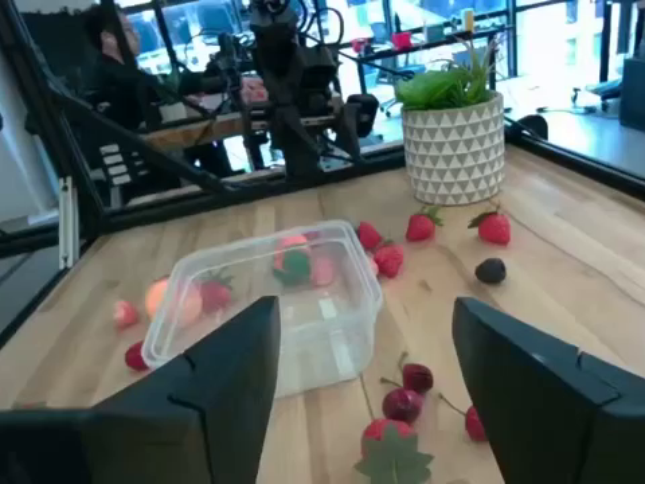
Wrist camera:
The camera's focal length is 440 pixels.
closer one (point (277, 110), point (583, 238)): Point (583, 238)
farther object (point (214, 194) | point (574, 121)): Point (574, 121)
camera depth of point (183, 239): 656 mm
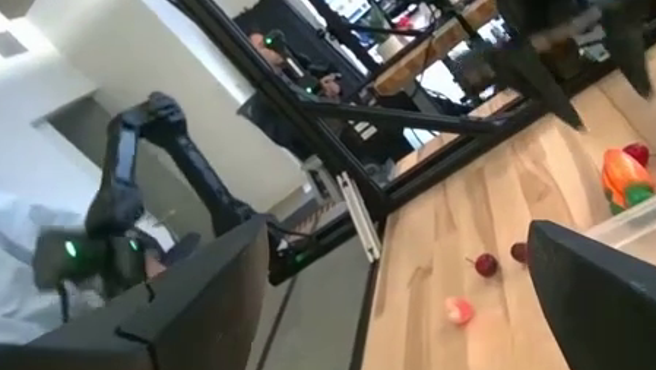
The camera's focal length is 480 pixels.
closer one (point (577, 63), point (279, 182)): Point (577, 63)
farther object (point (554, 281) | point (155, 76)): Point (155, 76)
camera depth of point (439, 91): 1745 mm
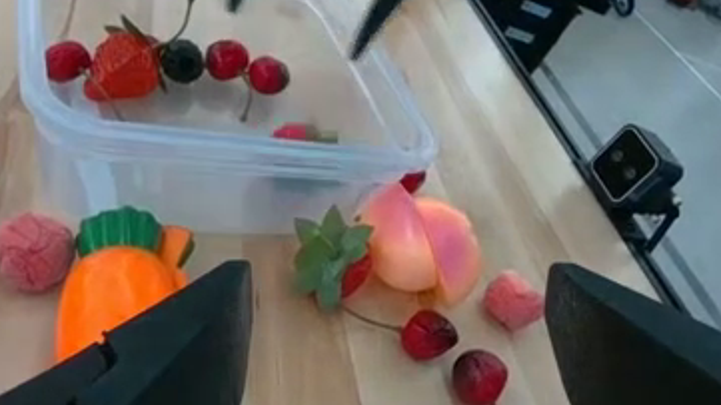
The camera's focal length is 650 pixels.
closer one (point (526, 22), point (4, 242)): Point (4, 242)
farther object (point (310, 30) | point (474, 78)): Point (474, 78)
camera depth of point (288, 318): 267 mm
